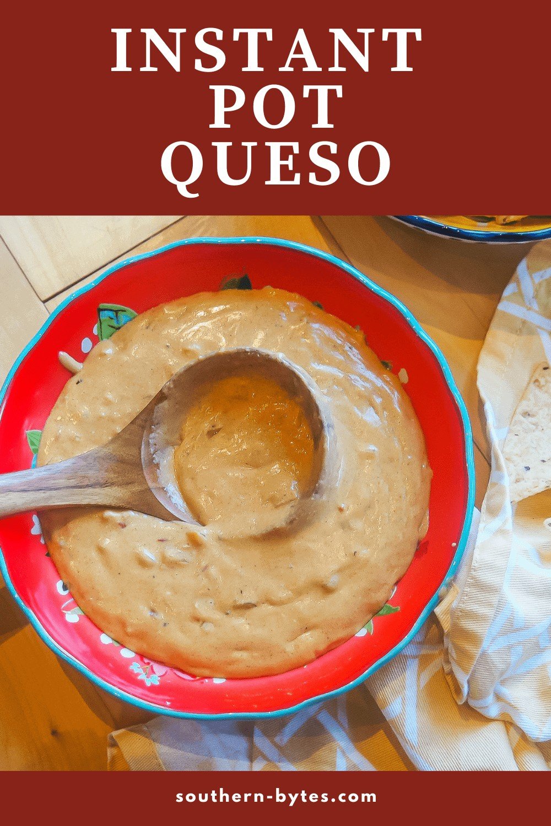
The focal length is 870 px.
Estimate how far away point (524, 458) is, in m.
0.389
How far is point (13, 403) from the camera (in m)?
0.364
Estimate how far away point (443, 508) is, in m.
0.362
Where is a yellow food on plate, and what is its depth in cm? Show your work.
Location: (236, 482)
Endpoints: (193, 674), (292, 294)
Size in pixels = √((292 − 193)² + (674 − 294)²) = 393 px
Real size ≈ 16.0 cm
Depth = focal length × real size ÷ size in pixels = 870 × 16.0 ÷ 393 = 35.4 cm
